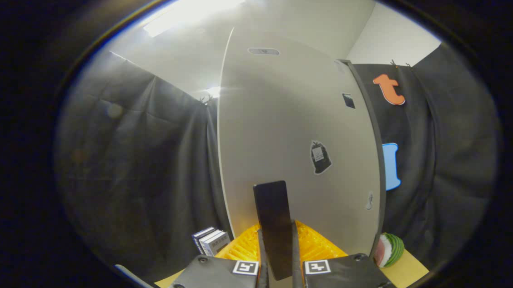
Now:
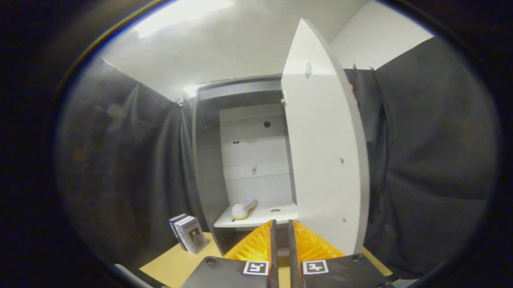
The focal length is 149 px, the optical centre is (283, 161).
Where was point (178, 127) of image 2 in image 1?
[204, 128]
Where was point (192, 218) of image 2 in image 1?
[221, 233]
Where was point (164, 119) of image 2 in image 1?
[188, 118]
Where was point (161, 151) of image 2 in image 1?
[185, 155]
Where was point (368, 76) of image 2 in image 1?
[408, 73]
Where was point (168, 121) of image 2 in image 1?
[193, 120]
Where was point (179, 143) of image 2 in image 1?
[206, 146]
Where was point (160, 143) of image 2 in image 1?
[183, 146]
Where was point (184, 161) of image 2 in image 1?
[212, 166]
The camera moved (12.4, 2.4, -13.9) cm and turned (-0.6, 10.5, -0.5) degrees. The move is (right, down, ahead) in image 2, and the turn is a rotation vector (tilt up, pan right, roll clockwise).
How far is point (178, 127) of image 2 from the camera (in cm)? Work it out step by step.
Match in image 1: (204, 128)
Lens distortion: too large to triangulate
Estimated depth ≈ 103.2 cm
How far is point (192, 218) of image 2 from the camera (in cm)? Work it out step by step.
Match in image 1: (221, 233)
Lens distortion: too large to triangulate
Estimated depth ≈ 67.6 cm
